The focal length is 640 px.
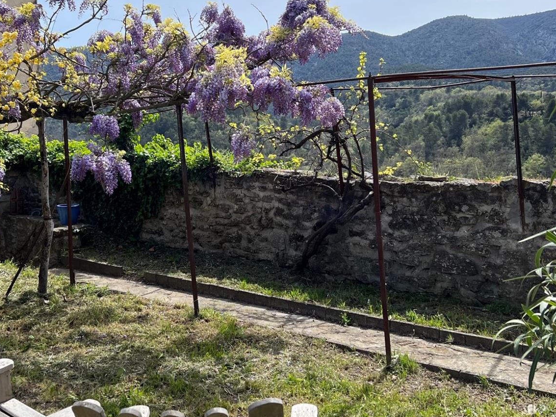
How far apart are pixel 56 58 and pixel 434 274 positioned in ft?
15.2

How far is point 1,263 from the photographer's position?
8.07 meters

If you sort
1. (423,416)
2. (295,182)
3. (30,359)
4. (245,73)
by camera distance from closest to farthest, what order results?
(423,416)
(30,359)
(245,73)
(295,182)

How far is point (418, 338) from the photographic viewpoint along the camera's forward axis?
5.75 m

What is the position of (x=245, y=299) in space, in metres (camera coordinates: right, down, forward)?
(-0.36, 0.99, 6.98)

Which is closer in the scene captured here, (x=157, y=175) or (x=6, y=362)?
(x=6, y=362)

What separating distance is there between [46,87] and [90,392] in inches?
135

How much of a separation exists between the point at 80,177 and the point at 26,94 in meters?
1.54

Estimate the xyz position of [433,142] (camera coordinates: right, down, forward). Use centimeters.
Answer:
(393, -168, 1688)

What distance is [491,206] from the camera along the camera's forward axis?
22.3 feet

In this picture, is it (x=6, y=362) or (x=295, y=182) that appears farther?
(x=295, y=182)

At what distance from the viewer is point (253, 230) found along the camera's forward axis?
27.8 feet

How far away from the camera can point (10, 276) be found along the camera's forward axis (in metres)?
7.18

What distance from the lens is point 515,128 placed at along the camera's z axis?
6.49 meters

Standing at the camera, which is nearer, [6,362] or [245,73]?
[6,362]

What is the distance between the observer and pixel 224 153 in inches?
358

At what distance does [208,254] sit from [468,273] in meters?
3.42

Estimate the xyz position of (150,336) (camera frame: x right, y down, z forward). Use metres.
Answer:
(-1.11, 1.11, 5.51)

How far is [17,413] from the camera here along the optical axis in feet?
9.86

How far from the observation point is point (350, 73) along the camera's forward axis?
23.9 meters

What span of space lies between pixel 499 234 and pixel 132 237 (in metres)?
5.23

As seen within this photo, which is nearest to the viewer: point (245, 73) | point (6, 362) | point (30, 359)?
point (6, 362)

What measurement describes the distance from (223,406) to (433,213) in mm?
3852
